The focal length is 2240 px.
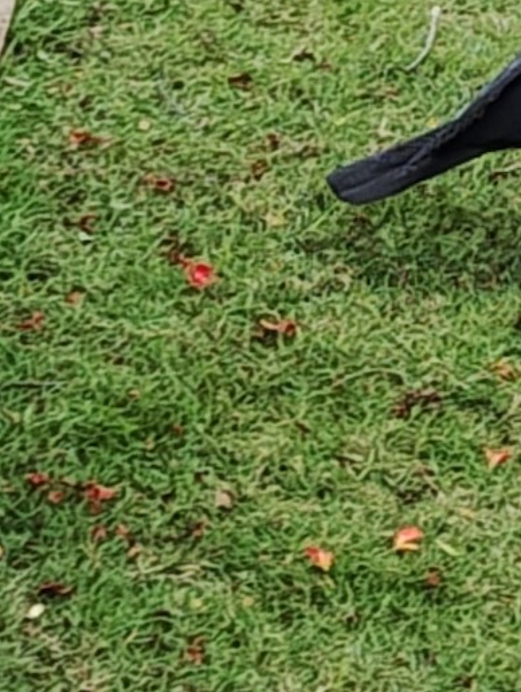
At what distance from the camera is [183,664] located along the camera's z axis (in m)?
3.11

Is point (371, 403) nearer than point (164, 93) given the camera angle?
Yes

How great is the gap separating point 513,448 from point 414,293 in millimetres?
404

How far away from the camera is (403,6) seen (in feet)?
14.7

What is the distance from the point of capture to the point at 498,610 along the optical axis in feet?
10.5

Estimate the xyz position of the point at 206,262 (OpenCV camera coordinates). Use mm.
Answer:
(-92, -142, 3818)

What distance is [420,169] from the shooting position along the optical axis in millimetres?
3674

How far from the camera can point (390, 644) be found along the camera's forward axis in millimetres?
3139

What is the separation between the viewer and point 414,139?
3.78 m

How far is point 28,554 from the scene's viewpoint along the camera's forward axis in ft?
10.7

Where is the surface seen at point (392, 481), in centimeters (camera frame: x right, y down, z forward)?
(20, 21, 341)

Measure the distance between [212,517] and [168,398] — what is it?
0.88ft

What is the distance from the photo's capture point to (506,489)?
11.1 feet

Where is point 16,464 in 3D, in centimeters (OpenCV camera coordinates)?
(-37, 18, 341)

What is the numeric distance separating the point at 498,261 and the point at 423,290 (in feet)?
0.52

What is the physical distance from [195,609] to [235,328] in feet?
2.09

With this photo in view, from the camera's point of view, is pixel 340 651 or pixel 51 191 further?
pixel 51 191

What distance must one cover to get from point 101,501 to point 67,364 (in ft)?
1.06

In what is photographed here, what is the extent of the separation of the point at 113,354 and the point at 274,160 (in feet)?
2.04

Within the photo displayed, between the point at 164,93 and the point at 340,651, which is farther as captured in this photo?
the point at 164,93

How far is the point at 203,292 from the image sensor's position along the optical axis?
375cm
